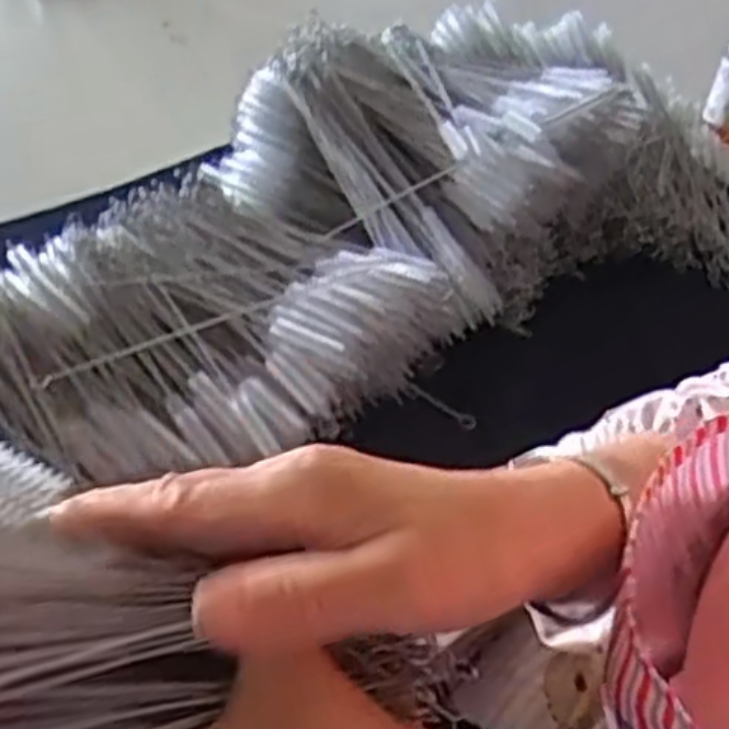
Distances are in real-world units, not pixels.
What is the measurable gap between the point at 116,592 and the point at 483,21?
2.353ft

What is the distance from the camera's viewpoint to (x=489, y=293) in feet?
2.157

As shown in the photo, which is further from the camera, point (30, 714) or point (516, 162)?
point (516, 162)

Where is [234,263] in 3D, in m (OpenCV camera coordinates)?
(-0.080, -0.062, 0.602)

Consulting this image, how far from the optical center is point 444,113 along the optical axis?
27.49 inches

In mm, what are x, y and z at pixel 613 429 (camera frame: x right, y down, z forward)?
(97, 25, 388)

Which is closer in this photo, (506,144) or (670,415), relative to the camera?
(670,415)

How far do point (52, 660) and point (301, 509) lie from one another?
3.14 inches

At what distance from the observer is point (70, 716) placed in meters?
0.267

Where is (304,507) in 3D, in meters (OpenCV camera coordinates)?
(-0.017, 0.039, 0.267)

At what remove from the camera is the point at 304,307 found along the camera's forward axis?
571mm

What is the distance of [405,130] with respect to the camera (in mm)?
714

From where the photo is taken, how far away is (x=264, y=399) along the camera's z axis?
534 millimetres

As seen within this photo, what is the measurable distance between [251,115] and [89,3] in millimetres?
626

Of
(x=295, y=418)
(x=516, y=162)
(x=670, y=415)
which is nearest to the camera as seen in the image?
(x=670, y=415)

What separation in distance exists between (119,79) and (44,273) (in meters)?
0.823

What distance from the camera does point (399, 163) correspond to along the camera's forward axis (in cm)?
69.5

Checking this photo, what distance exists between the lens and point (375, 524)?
0.873 feet

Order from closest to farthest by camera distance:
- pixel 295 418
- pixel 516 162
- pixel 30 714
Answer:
pixel 30 714 → pixel 295 418 → pixel 516 162

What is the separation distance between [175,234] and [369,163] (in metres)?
0.146

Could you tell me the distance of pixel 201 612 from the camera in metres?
0.245

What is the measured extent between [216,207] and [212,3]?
2.542 ft

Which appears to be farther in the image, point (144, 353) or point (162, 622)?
point (144, 353)
